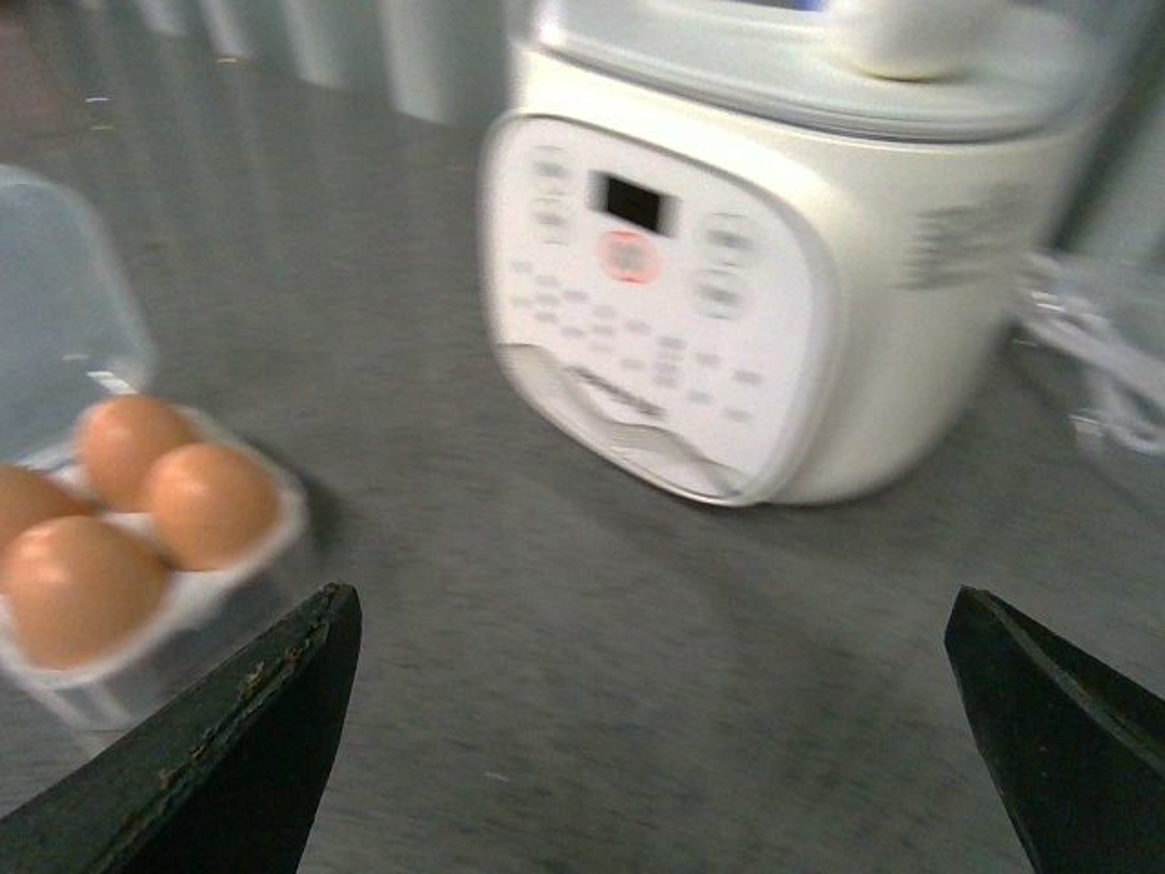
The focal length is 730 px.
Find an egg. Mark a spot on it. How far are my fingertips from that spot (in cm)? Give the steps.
Where the fingertips would meet: pixel (640, 609), depth ≈ 10.0 cm
Egg: pixel (82, 581), depth ≈ 21.6 cm
Forward = object depth - fingertip depth = 21.6 - 10.0 = 11.6 cm
Right of the fingertips ≈ -15.9 cm
Down from the fingertips ≈ 1.8 cm
Total distance = √(forward² + right² + down²) = √(11.6² + (-15.9)² + 1.8²) = 19.8 cm
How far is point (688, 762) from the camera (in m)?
0.232
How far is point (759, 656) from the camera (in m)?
0.262
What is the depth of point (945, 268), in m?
0.215
